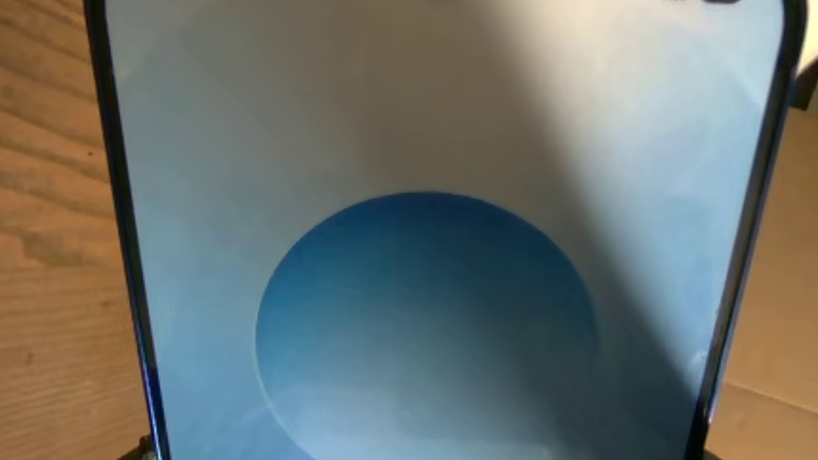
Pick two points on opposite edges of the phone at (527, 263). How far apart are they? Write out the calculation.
Real span ~ 7.5 cm
Edges: (126, 263), (744, 263)
Apparent span = 744 - 126 = 618 px
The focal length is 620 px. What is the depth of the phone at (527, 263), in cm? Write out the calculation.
Depth = focal length * real span / apparent span = 620 * 7.5 / 618 = 7.5 cm
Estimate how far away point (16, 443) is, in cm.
23.9
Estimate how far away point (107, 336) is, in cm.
26.9
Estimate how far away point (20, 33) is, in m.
0.19
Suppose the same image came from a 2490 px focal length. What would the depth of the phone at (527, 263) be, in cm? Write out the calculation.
Depth = focal length * real span / apparent span = 2490 * 7.5 / 618 = 30.2 cm
